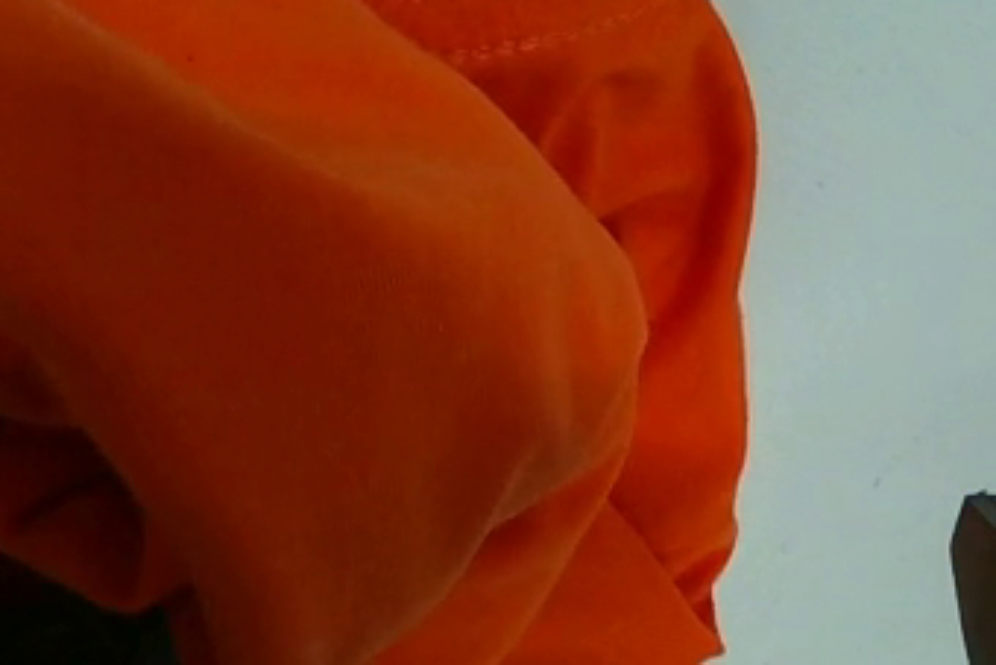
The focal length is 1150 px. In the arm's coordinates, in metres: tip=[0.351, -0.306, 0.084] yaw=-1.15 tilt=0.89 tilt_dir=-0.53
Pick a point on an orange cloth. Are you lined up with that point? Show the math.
Orange cloth: pixel (183, 270)
Going straight down, the gripper lands at: (553, 477)
Offset right in the picture: about -0.056 m
Offset up in the picture: about 0.049 m
Picture right, in the arm's axes = (cos(yaw), sin(yaw)) = (cos(-1.15), sin(-1.15)) = (0.408, -0.913)
Picture up, in the arm's axes = (-sin(yaw), cos(yaw)) = (0.913, 0.408)
Move = offset right * picture right + offset up * picture up = -0.056 * (0.408, -0.913) + 0.049 * (0.913, 0.408) = (0.022, 0.071) m
Target = tip + move = (0.351, -0.306) + (0.022, 0.071) = (0.373, -0.235) m
Distance to move = sqrt(0.022^2 + 0.071^2) = 0.074 m
Lined up (within 0.02 m)? 0.074 >= 0.02, so no
